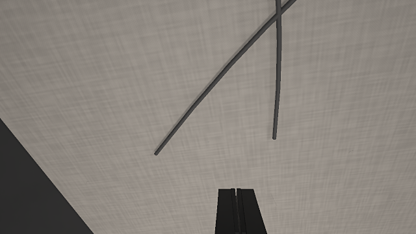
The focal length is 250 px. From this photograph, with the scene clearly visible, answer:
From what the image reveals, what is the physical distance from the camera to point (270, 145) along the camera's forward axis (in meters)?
0.213

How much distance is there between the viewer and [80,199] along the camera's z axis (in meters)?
0.256

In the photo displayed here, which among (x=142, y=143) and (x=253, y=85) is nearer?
(x=253, y=85)

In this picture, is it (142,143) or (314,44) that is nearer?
(314,44)

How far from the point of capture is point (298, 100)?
186 millimetres

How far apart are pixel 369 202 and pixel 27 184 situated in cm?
35.1

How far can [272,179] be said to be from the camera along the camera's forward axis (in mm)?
239

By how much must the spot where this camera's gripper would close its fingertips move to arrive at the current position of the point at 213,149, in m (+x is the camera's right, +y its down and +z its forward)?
(-0.007, -0.006, 0.105)

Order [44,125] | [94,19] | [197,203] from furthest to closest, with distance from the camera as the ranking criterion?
1. [197,203]
2. [44,125]
3. [94,19]

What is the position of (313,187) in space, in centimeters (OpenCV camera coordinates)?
(10.4, 7.1, 24.6)

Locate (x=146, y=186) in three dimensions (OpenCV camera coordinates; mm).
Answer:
(-61, 69, 244)

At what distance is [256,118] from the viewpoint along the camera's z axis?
7.72 inches

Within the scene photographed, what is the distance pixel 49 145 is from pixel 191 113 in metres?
0.128

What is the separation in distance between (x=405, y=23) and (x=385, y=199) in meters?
0.187

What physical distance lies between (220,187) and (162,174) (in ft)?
0.195

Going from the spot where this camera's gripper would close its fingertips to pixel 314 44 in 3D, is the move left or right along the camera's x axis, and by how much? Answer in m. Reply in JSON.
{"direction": "right", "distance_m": 0.058}

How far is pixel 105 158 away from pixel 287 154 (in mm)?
162

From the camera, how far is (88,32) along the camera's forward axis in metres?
0.157

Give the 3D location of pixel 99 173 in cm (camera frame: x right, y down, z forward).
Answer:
(-10.2, 5.4, 23.3)

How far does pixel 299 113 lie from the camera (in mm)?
193

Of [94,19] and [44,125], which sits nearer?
[94,19]

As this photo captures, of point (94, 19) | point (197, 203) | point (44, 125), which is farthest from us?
point (197, 203)

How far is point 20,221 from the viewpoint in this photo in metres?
0.284

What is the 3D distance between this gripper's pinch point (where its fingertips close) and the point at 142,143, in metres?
0.122

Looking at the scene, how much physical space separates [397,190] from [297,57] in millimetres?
190

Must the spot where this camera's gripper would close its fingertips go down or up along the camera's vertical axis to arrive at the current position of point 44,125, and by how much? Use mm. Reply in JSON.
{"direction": "up", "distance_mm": 28}

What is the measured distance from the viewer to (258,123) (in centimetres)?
19.9
